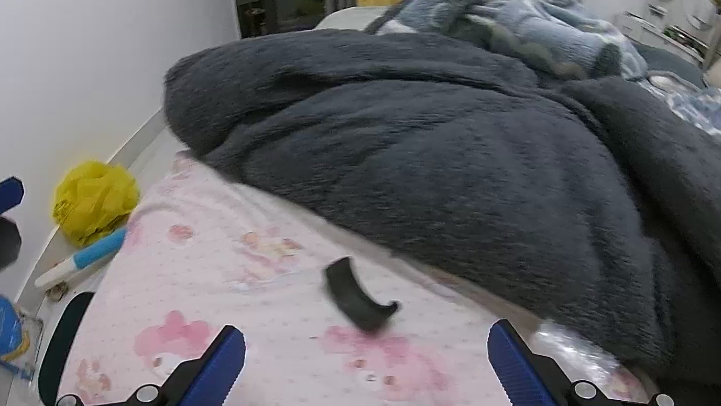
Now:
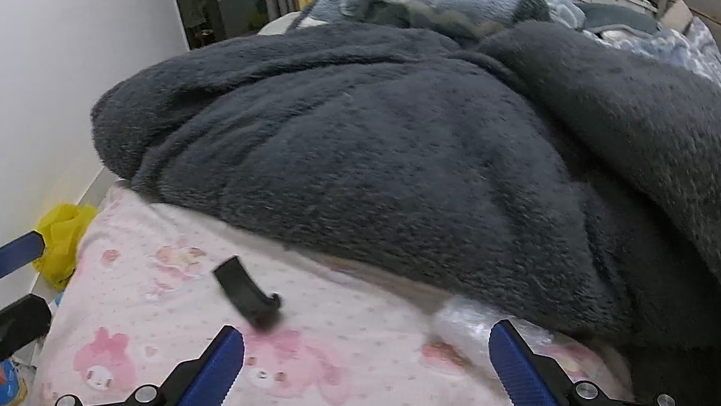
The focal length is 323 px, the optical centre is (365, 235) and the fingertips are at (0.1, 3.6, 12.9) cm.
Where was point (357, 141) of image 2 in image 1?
[485, 169]
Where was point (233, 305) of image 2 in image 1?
[337, 305]
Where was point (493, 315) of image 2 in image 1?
[577, 339]
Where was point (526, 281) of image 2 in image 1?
[606, 315]
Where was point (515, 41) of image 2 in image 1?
[606, 95]
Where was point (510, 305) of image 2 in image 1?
[589, 333]
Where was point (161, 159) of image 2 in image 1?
[256, 140]
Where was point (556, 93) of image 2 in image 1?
[640, 156]
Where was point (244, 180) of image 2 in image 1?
[363, 182]
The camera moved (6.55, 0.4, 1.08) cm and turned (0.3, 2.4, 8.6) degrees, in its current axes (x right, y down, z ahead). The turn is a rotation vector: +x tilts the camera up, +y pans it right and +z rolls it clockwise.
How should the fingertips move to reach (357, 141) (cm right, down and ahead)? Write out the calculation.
In image 1: (485, 169)
Lens distortion: too large to triangulate
Depth ≈ 18.3 cm
Right of the camera ≈ -0.5 cm
Down from the camera ≈ -5.5 cm
Offset = (right, down, depth) - fingertips = (-0.5, -5.5, 18.3) - (0.1, 3.6, 12.9) = (-0.6, -9.1, 5.4) cm
Between the fingers? no
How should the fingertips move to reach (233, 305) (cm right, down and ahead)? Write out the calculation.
In image 1: (337, 305)
Lens distortion: too large to triangulate
Depth ≈ 18.2 cm
Right of the camera ≈ -8.0 cm
Down from the camera ≈ 4.2 cm
Offset = (right, down, depth) - fingertips = (-8.0, 4.2, 18.2) - (0.1, 3.6, 12.9) = (-8.1, 0.6, 5.3) cm
Between the fingers? no
